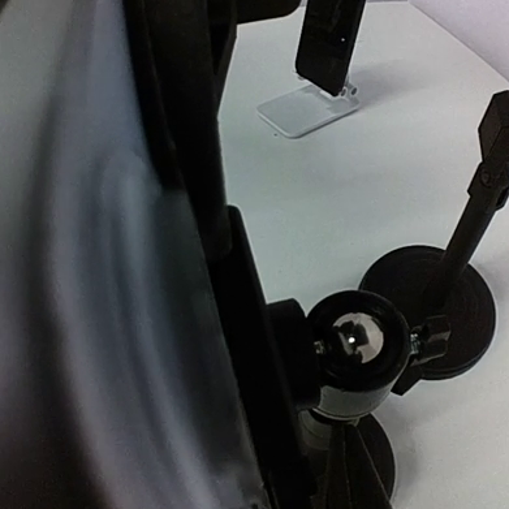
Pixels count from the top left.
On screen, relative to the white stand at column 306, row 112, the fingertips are lower.
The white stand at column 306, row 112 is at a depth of 19.3 inches.
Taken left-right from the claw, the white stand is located 2.7 inches right.
